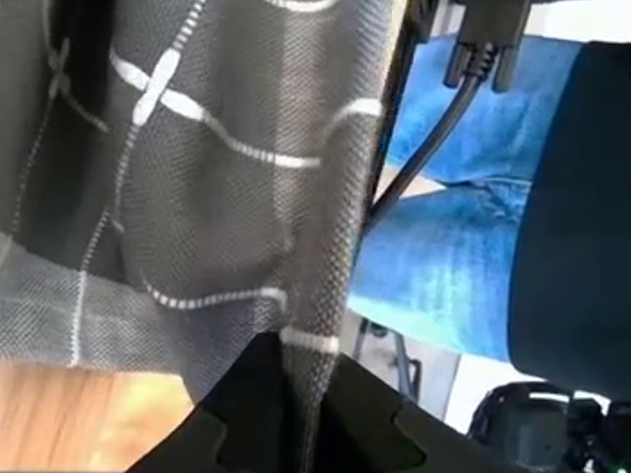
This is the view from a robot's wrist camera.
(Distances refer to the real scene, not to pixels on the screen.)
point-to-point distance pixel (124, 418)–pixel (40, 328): 4.6 centimetres
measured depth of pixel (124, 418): 14.6 centimetres
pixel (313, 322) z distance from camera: 9.1 centimetres
